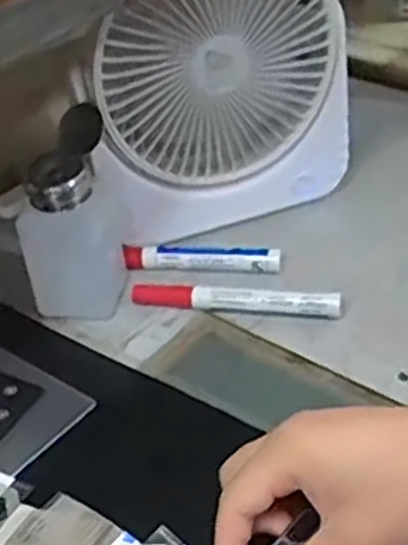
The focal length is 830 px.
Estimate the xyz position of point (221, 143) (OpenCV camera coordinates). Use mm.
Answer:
(12, -89, 596)

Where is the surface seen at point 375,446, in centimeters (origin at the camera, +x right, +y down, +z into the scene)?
(7.6, 7.7, 35.8)

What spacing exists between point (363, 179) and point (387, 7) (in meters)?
0.34

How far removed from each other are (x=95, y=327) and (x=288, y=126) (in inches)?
7.76

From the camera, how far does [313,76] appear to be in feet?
1.96

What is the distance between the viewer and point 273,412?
48.2 cm

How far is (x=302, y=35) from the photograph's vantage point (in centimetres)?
57.5

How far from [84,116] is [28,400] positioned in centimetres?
18.2

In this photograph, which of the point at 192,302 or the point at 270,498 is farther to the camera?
the point at 192,302

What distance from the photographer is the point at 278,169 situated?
630 millimetres

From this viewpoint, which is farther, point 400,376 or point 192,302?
point 192,302

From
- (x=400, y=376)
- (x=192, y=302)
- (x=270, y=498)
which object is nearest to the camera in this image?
(x=270, y=498)

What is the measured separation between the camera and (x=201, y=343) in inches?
21.27

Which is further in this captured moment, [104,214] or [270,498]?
[104,214]

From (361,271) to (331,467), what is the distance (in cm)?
23.2

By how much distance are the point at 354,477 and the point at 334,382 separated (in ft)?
0.49

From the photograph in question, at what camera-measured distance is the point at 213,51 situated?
0.56 metres

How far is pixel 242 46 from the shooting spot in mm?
558

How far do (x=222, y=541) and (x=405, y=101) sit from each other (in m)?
0.50

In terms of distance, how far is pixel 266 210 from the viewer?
656 millimetres

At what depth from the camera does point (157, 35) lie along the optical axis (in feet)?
1.79

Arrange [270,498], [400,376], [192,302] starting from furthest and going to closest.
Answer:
[192,302] > [400,376] > [270,498]

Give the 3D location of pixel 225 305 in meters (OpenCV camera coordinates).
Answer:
(0.014, 0.023, 0.554)
